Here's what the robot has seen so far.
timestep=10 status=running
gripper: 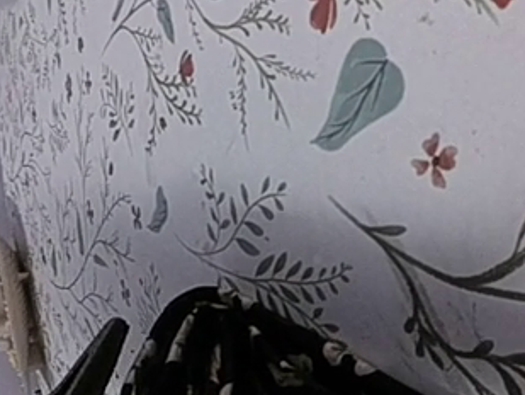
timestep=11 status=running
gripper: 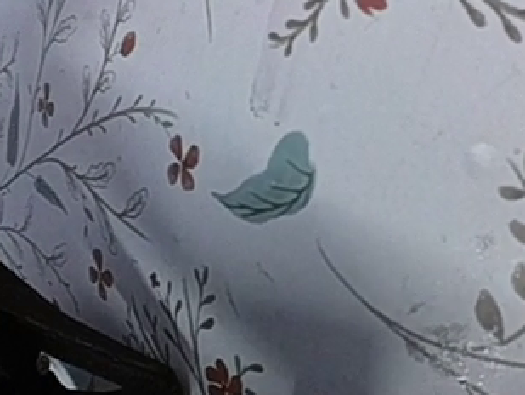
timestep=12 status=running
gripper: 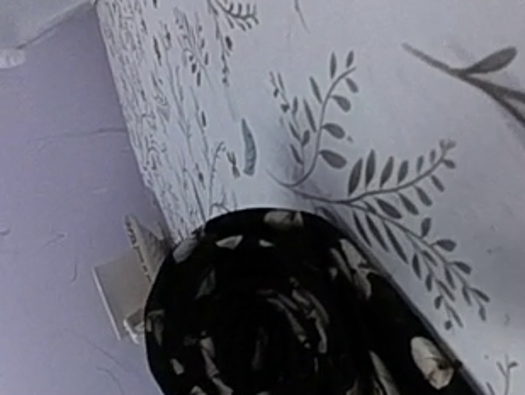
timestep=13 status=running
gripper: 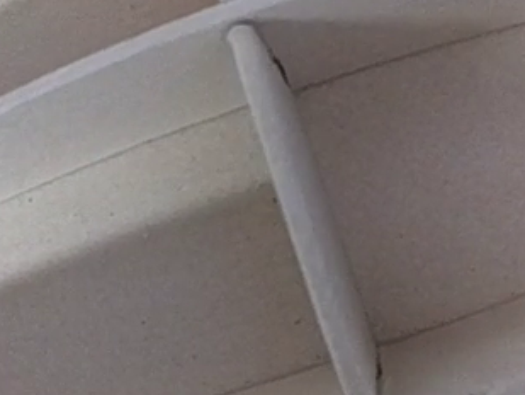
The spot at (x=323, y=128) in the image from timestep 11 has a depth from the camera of 10 centimetres.
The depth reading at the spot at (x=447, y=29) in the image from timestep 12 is 8 centimetres.
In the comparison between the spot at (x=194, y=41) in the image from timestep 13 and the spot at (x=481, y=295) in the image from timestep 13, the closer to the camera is the spot at (x=194, y=41) in the image from timestep 13.
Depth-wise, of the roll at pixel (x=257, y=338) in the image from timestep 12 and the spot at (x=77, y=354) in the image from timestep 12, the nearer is the roll at pixel (x=257, y=338) in the image from timestep 12.
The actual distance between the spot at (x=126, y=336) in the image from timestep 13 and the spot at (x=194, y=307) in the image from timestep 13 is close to 2 centimetres.
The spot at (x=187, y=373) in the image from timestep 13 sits 12 centimetres from the camera.
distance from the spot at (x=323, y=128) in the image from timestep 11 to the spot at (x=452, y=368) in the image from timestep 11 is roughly 4 centimetres
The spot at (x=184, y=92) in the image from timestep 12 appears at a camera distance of 28 centimetres.
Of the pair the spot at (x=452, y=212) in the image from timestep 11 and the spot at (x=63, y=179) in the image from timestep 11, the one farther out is the spot at (x=63, y=179) in the image from timestep 11.
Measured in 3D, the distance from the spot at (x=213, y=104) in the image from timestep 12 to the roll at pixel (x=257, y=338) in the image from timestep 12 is 11 centimetres.
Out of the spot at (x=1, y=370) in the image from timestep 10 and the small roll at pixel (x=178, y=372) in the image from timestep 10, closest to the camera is the small roll at pixel (x=178, y=372) in the image from timestep 10.
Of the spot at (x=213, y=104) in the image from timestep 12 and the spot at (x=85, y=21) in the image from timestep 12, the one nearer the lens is the spot at (x=213, y=104) in the image from timestep 12.
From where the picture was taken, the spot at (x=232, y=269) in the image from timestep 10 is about 19 centimetres away.
